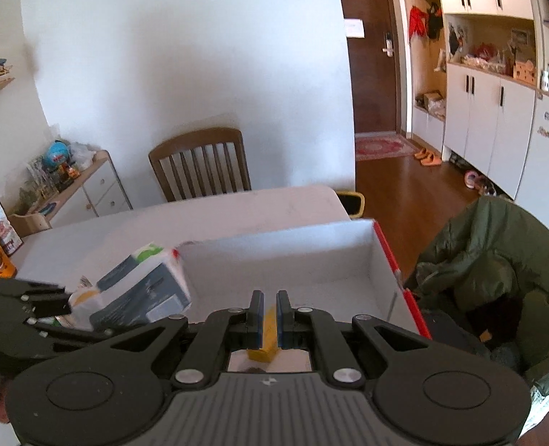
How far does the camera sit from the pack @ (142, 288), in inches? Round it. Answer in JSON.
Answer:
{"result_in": 8}
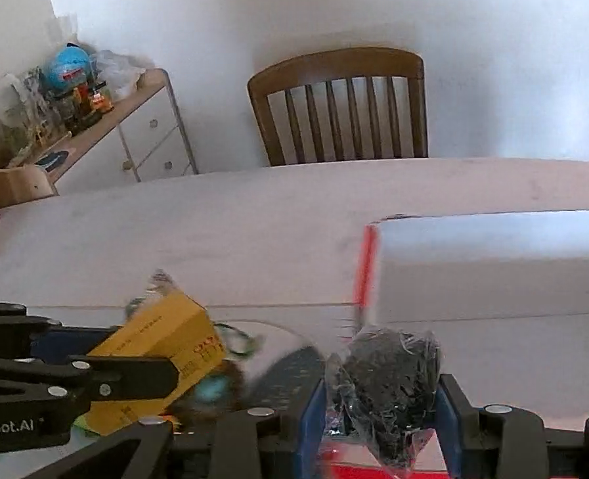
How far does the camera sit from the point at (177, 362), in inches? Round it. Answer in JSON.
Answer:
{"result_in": 8}
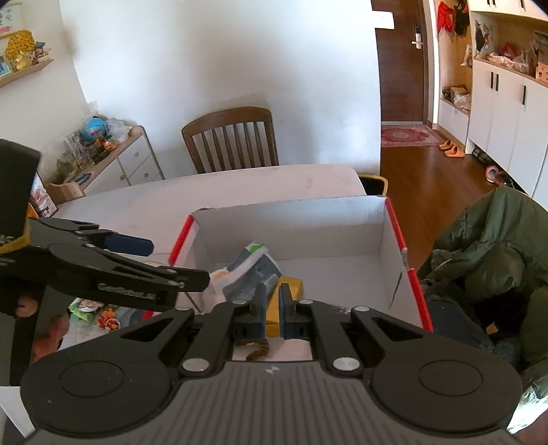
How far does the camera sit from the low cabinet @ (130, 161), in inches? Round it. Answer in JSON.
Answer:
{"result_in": 45}
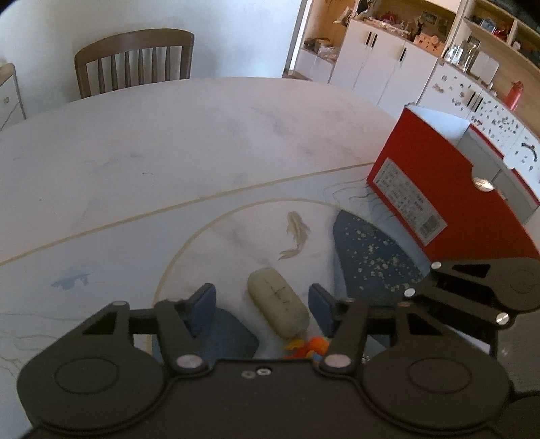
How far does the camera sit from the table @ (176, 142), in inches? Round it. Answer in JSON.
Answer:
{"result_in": 10}
